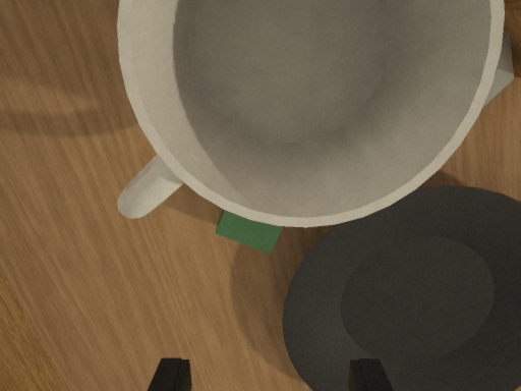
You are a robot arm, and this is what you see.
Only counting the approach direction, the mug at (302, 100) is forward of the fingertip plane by 104 millimetres.
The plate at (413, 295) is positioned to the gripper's right.
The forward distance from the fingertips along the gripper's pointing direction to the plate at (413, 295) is 105 millimetres.
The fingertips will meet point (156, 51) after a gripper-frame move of 34 millimetres to the left, 76 millimetres up and 46 millimetres forward.
